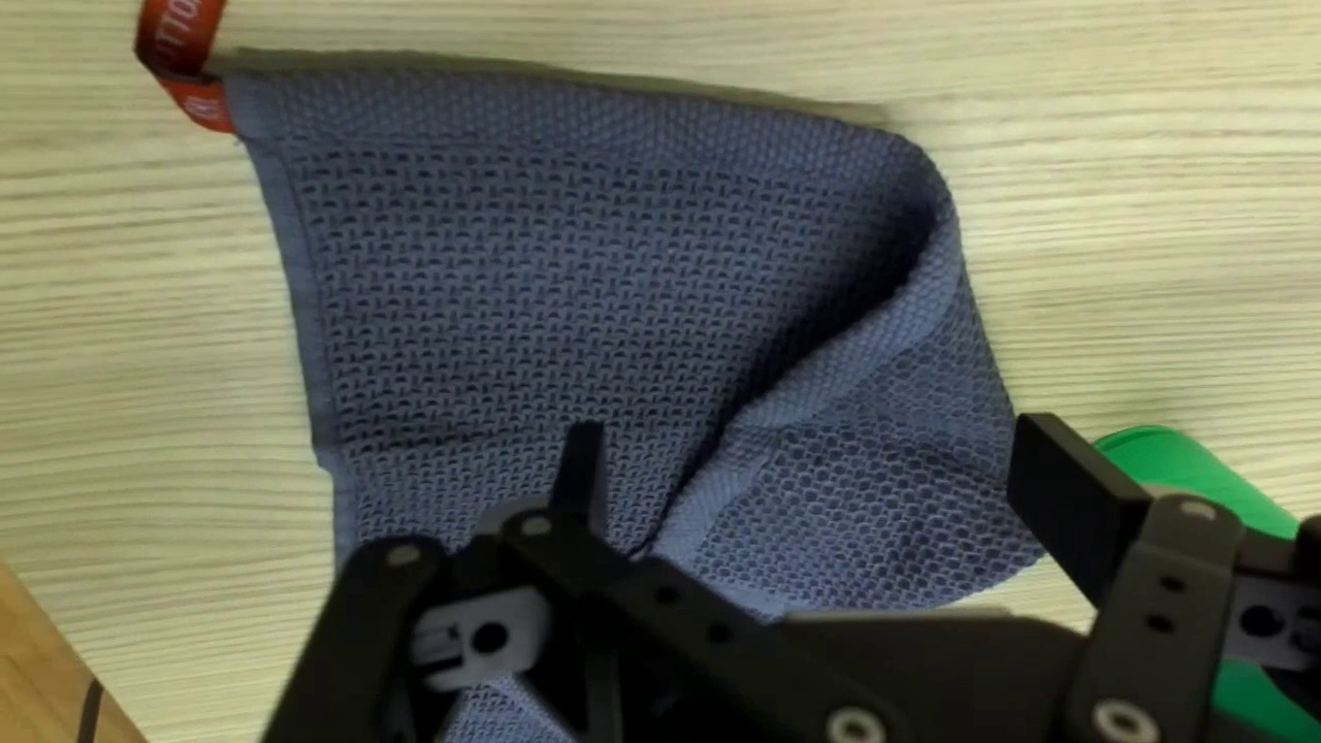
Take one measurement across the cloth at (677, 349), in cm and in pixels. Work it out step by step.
True size ≈ 20.8 cm
Endpoints: (293, 304), (1002, 388)
Apparent size = √((1002 - 293)² + (388 - 304)²) = 714 px
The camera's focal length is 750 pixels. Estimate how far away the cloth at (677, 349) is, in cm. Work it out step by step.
Distance from the camera = focal length · true size / apparent size = 750 · 20.8 / 714 = 21.8 cm
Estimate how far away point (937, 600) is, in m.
0.26
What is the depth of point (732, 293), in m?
0.22
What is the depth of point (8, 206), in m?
0.18
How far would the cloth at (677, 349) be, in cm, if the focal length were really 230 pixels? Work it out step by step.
Distance from the camera = focal length · true size / apparent size = 230 · 20.8 / 714 = 6.7 cm
